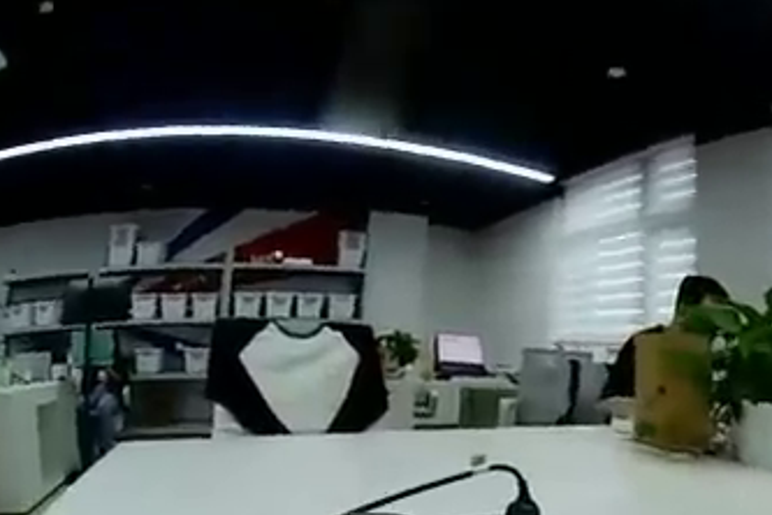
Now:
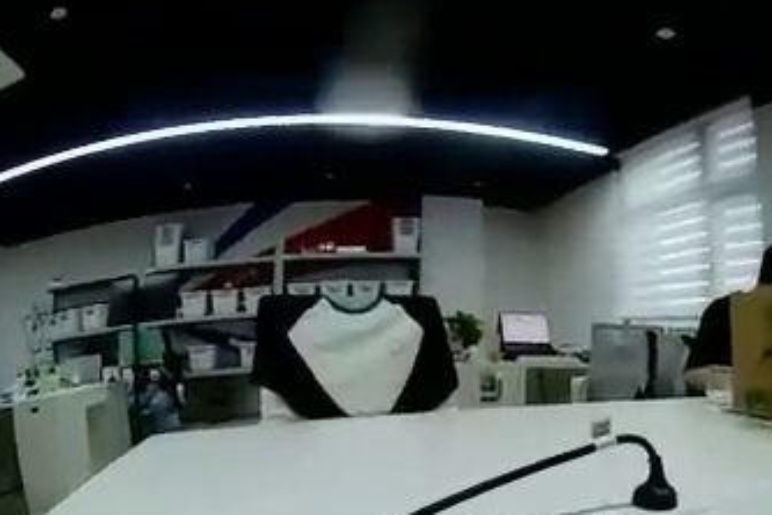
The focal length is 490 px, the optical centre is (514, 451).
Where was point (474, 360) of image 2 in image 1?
[408, 379]
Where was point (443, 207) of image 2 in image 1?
[390, 223]
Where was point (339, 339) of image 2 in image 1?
[285, 362]
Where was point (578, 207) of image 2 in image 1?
[520, 231]
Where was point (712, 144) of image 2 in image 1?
[654, 177]
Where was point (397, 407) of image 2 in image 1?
[332, 427]
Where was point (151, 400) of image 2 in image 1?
[99, 401]
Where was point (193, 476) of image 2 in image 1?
[165, 481]
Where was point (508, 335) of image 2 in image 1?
[444, 354]
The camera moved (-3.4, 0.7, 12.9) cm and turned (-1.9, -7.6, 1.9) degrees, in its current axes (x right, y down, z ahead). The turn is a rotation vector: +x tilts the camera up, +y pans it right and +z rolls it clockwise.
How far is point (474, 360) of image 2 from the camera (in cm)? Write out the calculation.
In image 1: (408, 379)
Lens distortion: small
Without the rotation = (408, 379) rotated by (1.9, 7.6, -1.9) degrees = (472, 366)
Disparity in y = 366 - 360 = 6 px, too small to triangulate
Depth ≈ 274.7 cm
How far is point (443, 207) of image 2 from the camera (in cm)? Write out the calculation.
In image 1: (390, 223)
Lens distortion: too large to triangulate
Depth ≈ 460.4 cm
